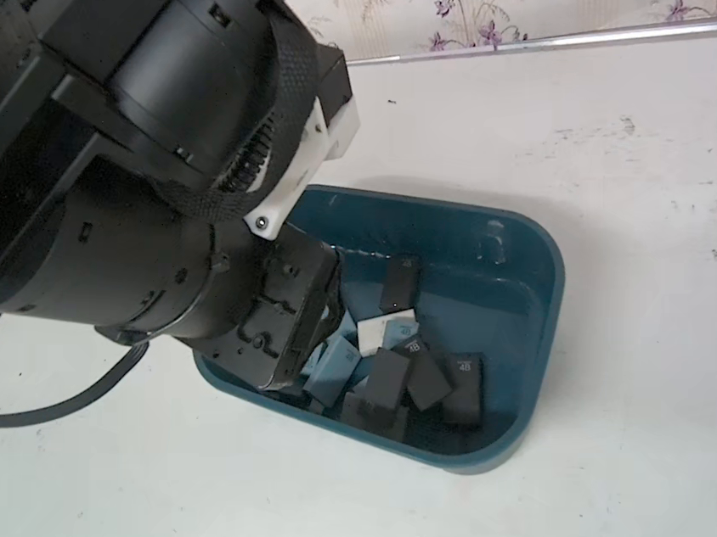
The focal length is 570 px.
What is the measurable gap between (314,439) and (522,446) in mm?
145

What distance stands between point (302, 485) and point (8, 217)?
299 mm

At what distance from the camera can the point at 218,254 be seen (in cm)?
22.5

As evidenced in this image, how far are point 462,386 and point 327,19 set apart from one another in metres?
0.425

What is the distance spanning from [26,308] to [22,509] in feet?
1.251

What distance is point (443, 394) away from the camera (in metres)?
0.381

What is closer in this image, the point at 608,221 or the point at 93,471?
the point at 608,221

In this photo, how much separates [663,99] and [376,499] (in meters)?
0.381

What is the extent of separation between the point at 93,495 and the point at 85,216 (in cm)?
36.2

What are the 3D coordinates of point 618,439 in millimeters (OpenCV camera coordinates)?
(162, 99, 355)

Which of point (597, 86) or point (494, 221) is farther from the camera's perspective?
point (597, 86)

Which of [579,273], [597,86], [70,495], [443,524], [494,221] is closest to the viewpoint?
[443,524]

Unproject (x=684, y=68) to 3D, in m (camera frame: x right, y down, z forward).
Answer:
(0.283, -0.162, 0.486)

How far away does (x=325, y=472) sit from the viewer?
0.401 meters

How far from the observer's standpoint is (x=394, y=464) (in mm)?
389

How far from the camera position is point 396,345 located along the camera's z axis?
395 millimetres

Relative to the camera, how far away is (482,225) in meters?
0.398

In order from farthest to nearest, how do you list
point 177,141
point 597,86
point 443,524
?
1. point 597,86
2. point 443,524
3. point 177,141

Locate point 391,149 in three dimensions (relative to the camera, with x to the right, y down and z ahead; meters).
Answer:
(0.033, -0.107, 0.544)

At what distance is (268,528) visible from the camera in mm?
395

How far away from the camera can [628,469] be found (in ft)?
1.129

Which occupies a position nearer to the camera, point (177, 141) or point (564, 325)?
point (177, 141)

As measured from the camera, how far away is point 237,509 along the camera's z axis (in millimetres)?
408
